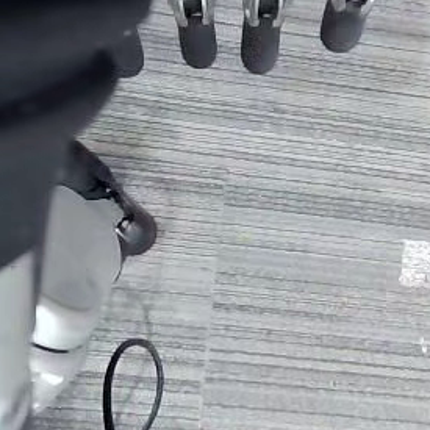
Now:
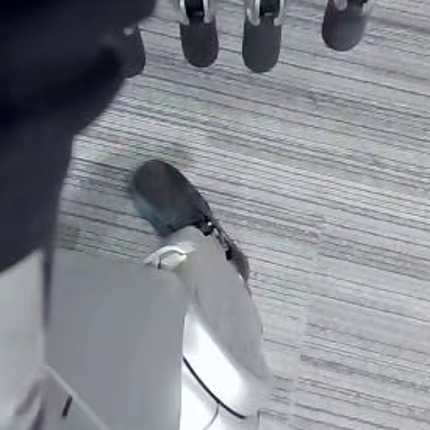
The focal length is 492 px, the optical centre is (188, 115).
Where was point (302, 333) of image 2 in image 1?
[213, 282]
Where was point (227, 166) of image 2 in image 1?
[125, 128]
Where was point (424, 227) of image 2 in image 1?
[324, 166]
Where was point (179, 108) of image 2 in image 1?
hidden
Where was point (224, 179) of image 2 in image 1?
[123, 141]
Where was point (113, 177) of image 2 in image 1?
hidden
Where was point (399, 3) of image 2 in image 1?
out of view
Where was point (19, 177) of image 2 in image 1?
on the gripper
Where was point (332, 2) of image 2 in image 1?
on the gripper
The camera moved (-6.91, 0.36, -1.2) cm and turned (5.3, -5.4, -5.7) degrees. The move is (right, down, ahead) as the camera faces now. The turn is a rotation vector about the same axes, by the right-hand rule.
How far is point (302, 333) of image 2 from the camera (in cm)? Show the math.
Match in image 1: (213, 282)
Lens distortion: small
Corrected for the turn = (213, 282) rotated by (-5.3, 5.4, 5.7) degrees = (242, 340)
Parallax in x = 242 - 302 = -60 px
Pixels from centre = 242 - 188 = 54 px
Depth = (focal length * move right - pixels from centre * move ahead) / parallax = (492 * (-6.91) - 54 * (-1.2)) / (-60) = (-3399.72 - (-64.8)) / (-60) = -3334.92 / (-60) = 55.6 cm
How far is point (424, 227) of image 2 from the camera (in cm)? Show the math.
Match in image 1: (324, 166)
Lens distortion: small
Corrected for the turn = (324, 166) rotated by (-5.3, 5.4, 5.7) degrees = (370, 231)
Parallax in x = 370 - 424 = -54 px
Pixels from centre = 370 - 188 = 182 px
Depth = (focal length * move right - pixels from centre * move ahead) / parallax = (492 * (-6.91) - 182 * (-1.2)) / (-54) = (-3399.72 - (-218.4)) / (-54) = -3181.32 / (-54) = 58.9 cm
